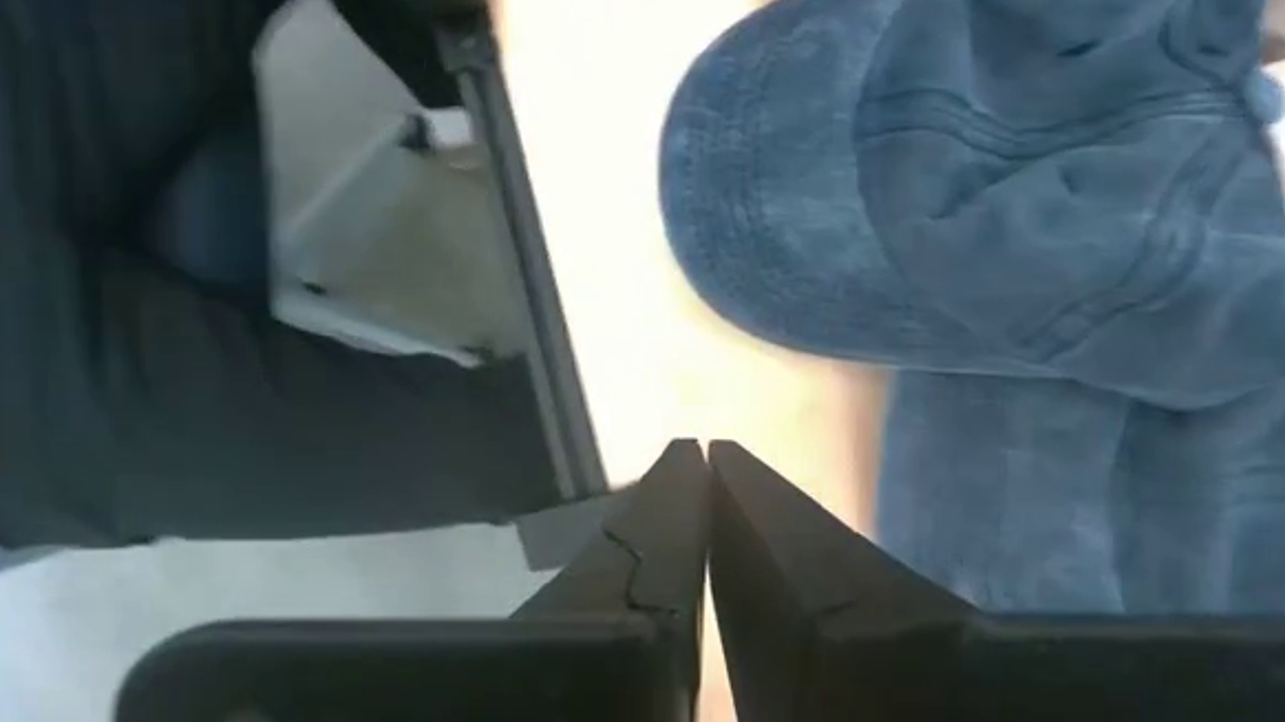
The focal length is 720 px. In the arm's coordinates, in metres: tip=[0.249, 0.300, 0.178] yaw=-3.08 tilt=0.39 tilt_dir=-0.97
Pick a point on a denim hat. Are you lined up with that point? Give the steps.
Denim hat: pixel (976, 235)
Where the gripper would land: (759, 381)
Error right in the picture ≈ 0.061 m
Error up in the picture ≈ 0.047 m
Picture right, in the arm's axes = (cos(yaw), sin(yaw)) = (cos(-3.08), sin(-3.08)) = (-0.998, -0.062)
Picture up, in the arm's axes = (-sin(yaw), cos(yaw)) = (0.062, -0.998)
Move = error right × picture right + error up × picture up = 0.061 × (-0.998, -0.062) + 0.047 × (0.062, -0.998) = (-0.058, -0.051) m
Target = tip + move = (0.249, 0.300) + (-0.058, -0.051) = (0.191, 0.249) m
Length of the move = √((-0.058)² + (-0.051)²) = 0.077 m
Lined up (within 0.02 m)? 0.077 ≥ 0.02, so no
